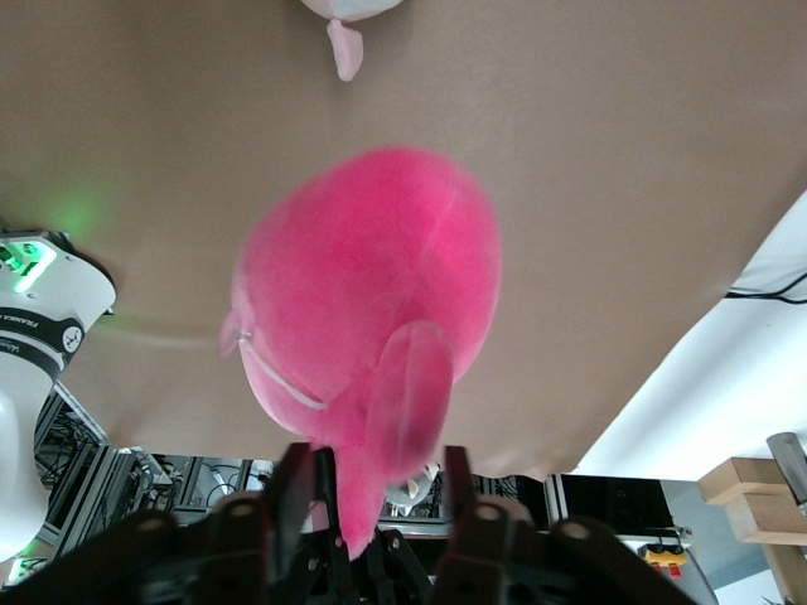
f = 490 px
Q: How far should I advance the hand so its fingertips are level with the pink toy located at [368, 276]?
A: ~1.3 inches
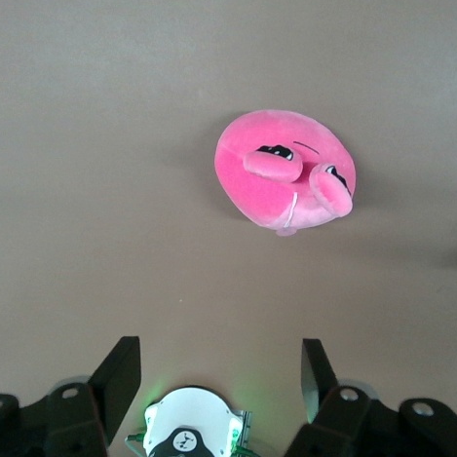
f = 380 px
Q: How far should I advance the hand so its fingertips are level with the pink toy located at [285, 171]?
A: ~8.8 inches
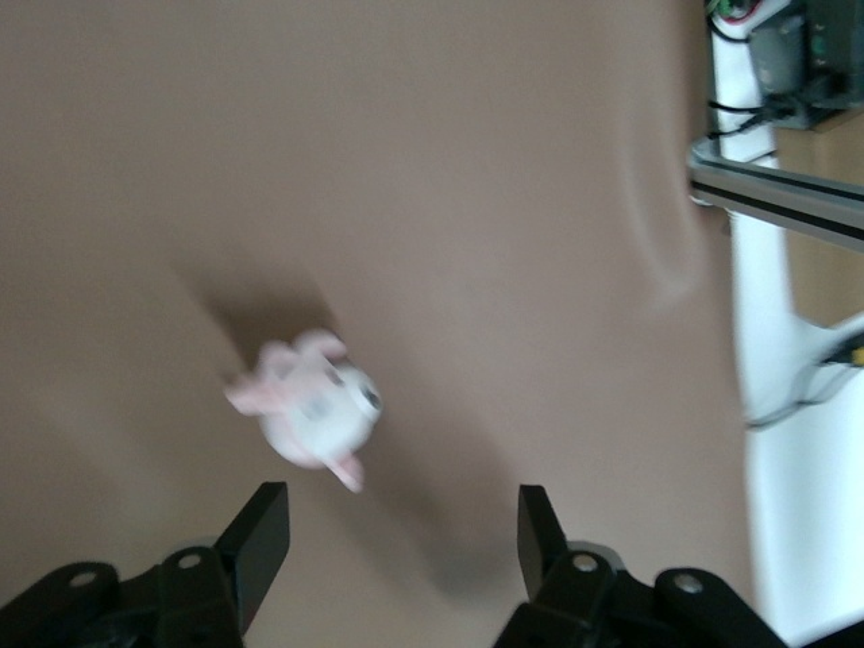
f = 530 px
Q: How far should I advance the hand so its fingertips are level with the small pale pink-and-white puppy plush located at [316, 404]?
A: ~13.9 inches
